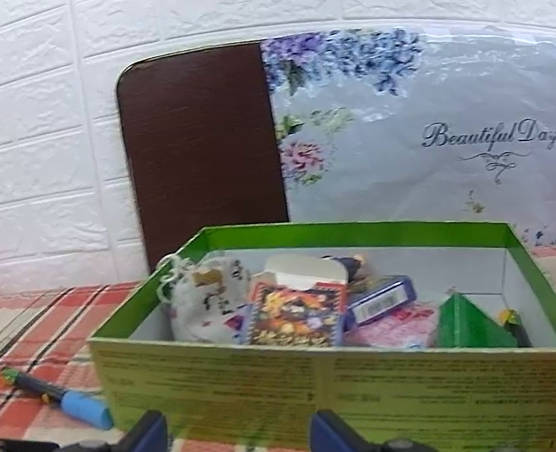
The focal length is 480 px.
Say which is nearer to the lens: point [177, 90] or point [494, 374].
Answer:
point [494, 374]
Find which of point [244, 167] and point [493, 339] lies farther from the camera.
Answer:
point [244, 167]
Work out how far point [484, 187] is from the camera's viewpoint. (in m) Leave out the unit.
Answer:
0.522
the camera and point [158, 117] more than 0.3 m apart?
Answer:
Yes
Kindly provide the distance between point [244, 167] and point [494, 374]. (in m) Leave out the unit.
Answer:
0.368
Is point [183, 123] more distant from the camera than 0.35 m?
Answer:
Yes
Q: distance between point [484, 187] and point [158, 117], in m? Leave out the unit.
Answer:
0.372
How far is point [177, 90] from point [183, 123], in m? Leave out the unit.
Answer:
0.038
